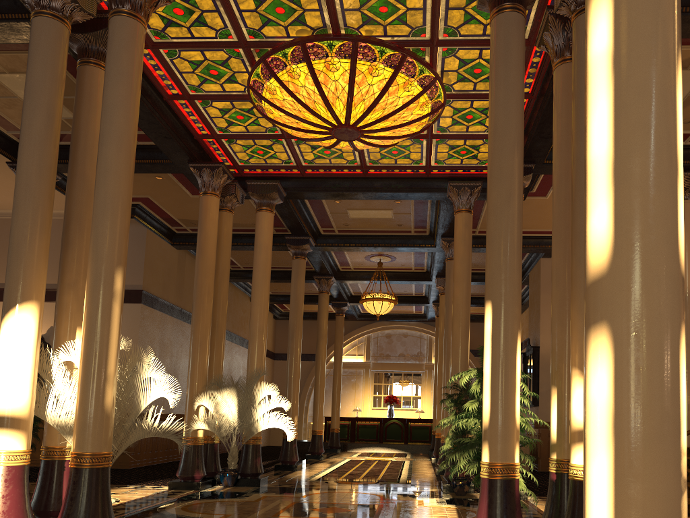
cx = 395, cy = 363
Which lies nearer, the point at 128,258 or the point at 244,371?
the point at 128,258

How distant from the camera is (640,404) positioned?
6.58 ft

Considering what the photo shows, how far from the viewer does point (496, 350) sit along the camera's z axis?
5481 millimetres

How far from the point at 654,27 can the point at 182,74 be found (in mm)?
8048

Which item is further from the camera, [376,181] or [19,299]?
[376,181]

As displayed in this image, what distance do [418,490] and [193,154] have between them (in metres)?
7.41

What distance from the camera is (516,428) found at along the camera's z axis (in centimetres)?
544

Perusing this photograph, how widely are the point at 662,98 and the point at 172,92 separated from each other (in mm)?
8700

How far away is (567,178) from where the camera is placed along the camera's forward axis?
6451 mm

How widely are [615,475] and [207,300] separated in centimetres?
967

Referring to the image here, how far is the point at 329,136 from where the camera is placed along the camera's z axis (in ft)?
29.7

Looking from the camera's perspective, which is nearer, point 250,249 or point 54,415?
point 54,415

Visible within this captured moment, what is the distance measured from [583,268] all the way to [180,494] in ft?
23.9

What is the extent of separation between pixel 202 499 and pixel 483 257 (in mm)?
11449

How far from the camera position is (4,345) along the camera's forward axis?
5.69 meters

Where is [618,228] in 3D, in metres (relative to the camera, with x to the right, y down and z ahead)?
(0.81, -0.48, 2.10)

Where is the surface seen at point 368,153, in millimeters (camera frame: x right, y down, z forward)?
(-465, -3880, 10833)

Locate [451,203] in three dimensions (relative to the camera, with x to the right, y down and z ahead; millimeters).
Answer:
(1241, -3398, 12446)

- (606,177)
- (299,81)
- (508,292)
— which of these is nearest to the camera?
(606,177)

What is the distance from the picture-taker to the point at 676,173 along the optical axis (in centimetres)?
211

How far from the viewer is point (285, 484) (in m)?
11.4

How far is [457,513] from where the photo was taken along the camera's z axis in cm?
825

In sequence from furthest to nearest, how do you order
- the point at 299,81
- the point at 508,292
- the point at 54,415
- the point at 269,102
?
the point at 269,102 > the point at 299,81 > the point at 54,415 > the point at 508,292
